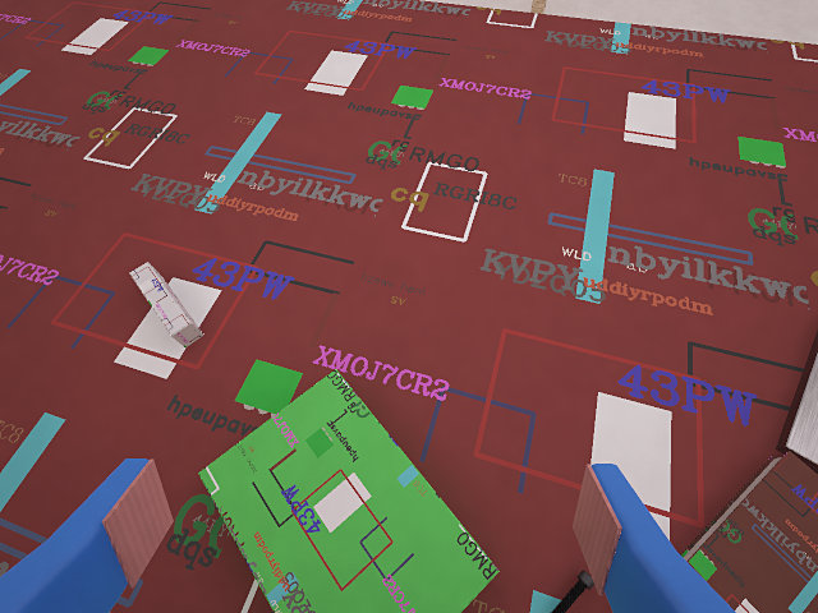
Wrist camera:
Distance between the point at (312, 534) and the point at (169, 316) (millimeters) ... 175
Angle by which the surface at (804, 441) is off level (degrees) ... 0
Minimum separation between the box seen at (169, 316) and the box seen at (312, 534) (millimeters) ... 94
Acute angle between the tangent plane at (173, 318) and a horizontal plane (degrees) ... 0
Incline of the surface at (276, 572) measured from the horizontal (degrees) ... 0
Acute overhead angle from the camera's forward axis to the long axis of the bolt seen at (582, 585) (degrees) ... 55
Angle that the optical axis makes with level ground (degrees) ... 60
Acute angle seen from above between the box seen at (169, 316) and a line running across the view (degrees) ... 48
